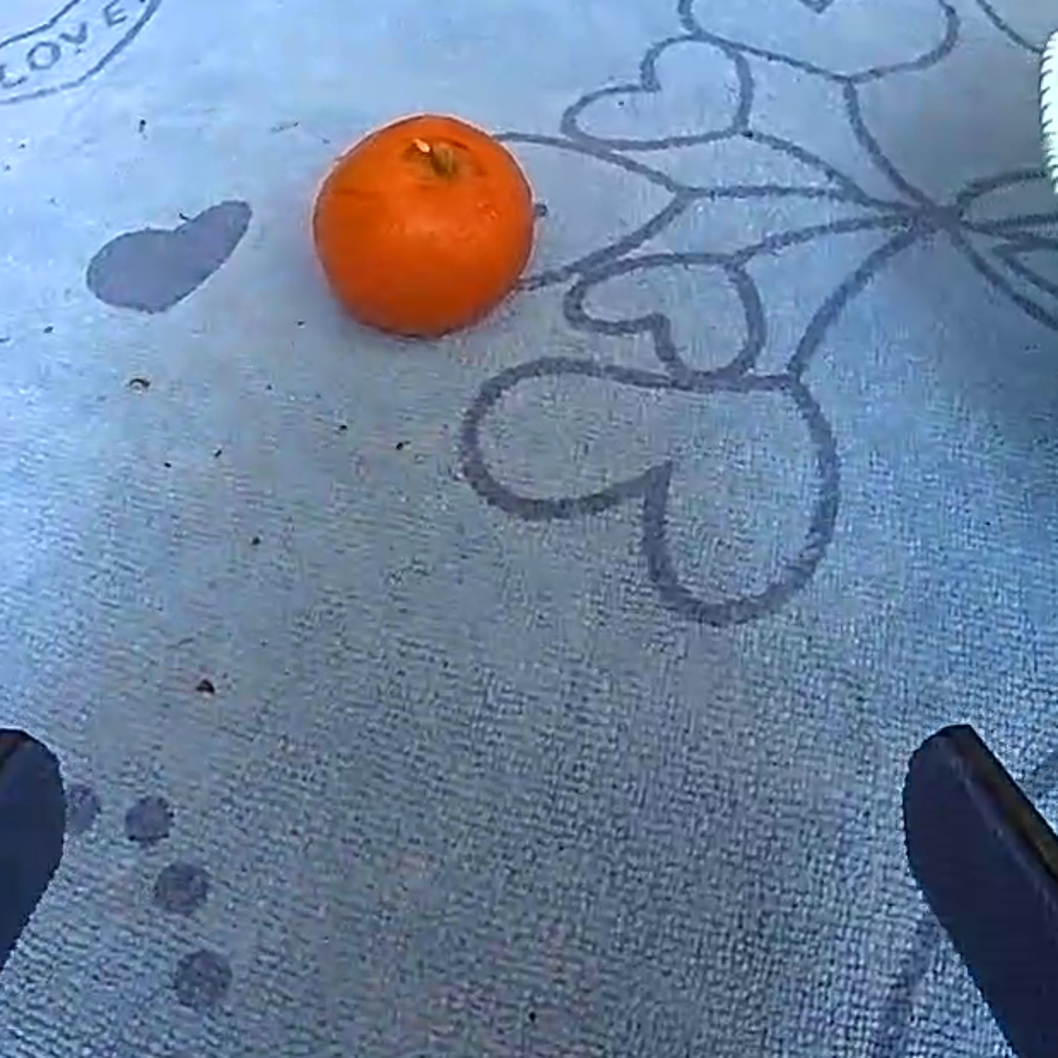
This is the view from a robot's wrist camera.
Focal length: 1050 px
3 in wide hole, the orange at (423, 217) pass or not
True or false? true
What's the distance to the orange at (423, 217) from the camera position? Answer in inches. 6.7 in
